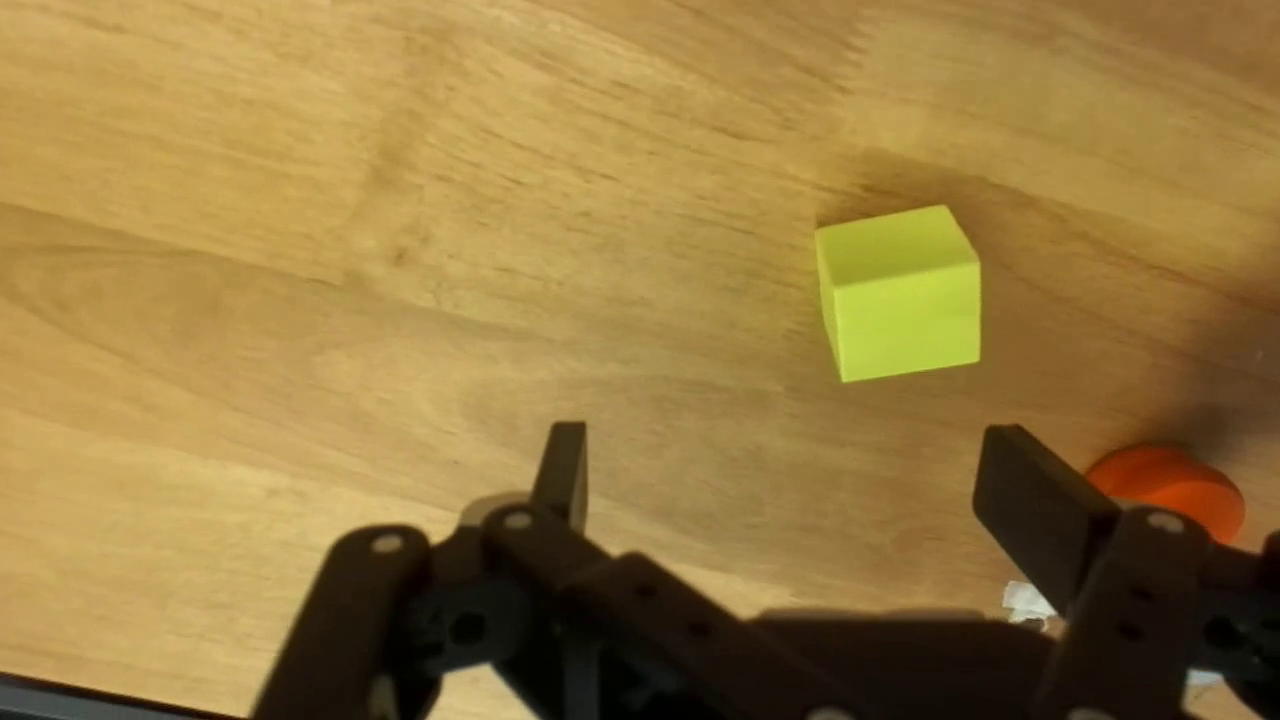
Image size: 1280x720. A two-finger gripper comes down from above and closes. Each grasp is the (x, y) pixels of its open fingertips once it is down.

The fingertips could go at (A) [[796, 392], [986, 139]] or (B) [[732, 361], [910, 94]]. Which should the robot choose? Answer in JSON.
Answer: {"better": "A", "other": "slips"}

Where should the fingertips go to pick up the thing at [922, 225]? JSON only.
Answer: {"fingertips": [[777, 299], [996, 257]]}

